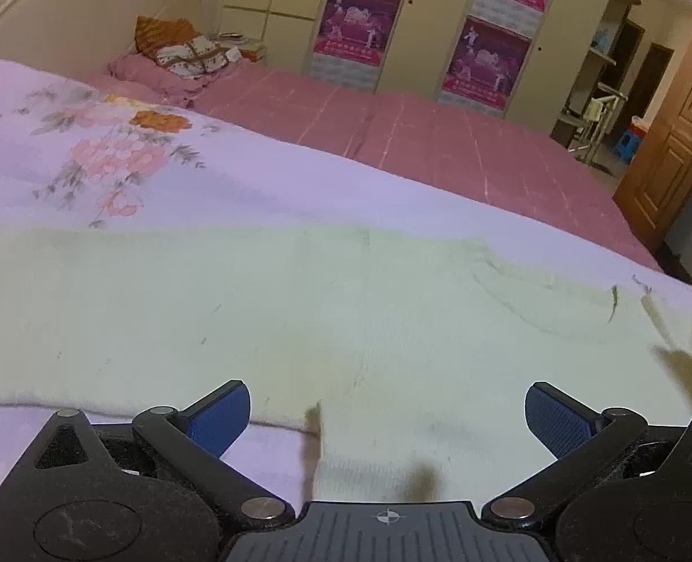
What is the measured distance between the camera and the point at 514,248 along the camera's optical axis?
33.8 centimetres

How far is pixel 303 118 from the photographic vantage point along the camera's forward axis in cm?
133.5

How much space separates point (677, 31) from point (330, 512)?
6.269 metres

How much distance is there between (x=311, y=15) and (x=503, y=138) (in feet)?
4.253

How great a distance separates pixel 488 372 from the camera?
0.226 m

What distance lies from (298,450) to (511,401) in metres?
0.119

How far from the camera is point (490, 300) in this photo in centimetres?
27.5

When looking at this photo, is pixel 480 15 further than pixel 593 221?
Yes

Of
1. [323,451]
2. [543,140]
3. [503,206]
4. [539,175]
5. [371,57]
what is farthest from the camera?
[371,57]

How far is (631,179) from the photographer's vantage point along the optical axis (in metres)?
2.970

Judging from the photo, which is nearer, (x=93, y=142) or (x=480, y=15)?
(x=93, y=142)

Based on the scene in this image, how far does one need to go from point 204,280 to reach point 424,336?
0.125 meters

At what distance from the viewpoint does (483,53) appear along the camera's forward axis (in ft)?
6.828

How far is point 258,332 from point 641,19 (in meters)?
6.374

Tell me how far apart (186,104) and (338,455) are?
1.318 meters

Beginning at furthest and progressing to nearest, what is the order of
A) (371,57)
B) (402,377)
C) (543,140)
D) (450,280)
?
(371,57), (543,140), (450,280), (402,377)

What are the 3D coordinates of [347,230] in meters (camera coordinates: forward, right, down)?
(0.292, 0.001, -0.035)

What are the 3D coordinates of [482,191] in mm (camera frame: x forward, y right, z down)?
(1112, 371, -249)

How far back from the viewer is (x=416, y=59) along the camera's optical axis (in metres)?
2.148

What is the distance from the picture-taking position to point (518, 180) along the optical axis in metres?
1.261

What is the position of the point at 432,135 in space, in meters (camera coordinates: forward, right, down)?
(1.382, 0.290, -0.500)

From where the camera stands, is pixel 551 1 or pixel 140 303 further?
pixel 551 1

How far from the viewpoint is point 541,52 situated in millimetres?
2031
